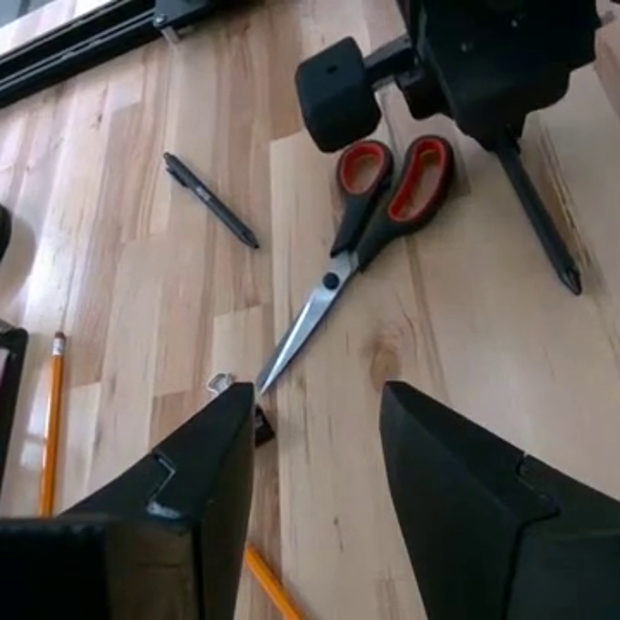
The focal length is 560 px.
[request] Suppose the pen seen at (x=183, y=174) is pushed on its left side, camera view. Does it slide toward the scissors seen at (x=371, y=226)?
[reply] yes
[request] Which way in the image would the pencil seen at (x=57, y=341) need to slide to cover the pen seen at (x=183, y=174), right or left?
[reply] right
[request] Suppose a straight sweep across the picture passes the scissors seen at (x=371, y=226) and then the pencil seen at (x=57, y=341). Does it end on the right or left side?
[reply] left
[request] If the photo is rotated 90 degrees clockwise, which ends up farther left: the scissors seen at (x=371, y=226) or the pencil seen at (x=57, y=341)?
[reply] the pencil
[request] In a top-to-bottom list of what's in the photo, would the pen seen at (x=183, y=174) be placed after the pencil seen at (x=57, y=341)?
[reply] no
